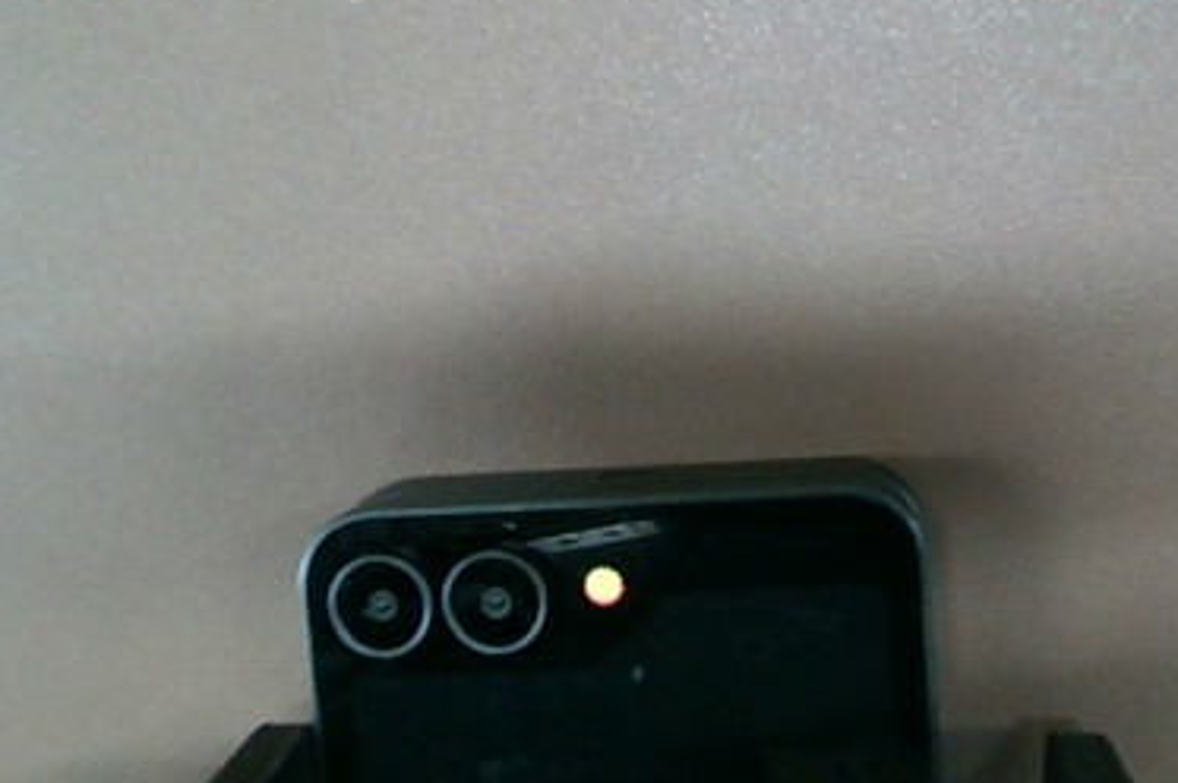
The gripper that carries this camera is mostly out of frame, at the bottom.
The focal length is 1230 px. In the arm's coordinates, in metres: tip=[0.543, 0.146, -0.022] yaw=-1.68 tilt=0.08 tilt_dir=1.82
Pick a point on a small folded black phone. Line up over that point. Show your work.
Small folded black phone: at (633, 759)
Spot straight below the gripper: (687, 757)
Error right in the picture ≈ -0.002 m
Error up in the picture ≈ 0.013 m
Picture right, in the arm's axes = (cos(yaw), sin(yaw)) = (cos(-1.68), sin(-1.68)) = (-0.109, -0.994)
Picture up, in the arm's axes = (-sin(yaw), cos(yaw)) = (0.994, -0.109)
Move = error right · picture right + error up · picture up = -0.002 · (-0.109, -0.994) + 0.013 · (0.994, -0.109) = (0.013, 0.001) m
Target = tip + move = (0.543, 0.146) + (0.013, 0.001) = (0.556, 0.147) m
Length of the move = √(0.013² + 0.001²) = 0.013 m
Lined up already (within 0.02 m)? 0.013 < 0.02, so yes
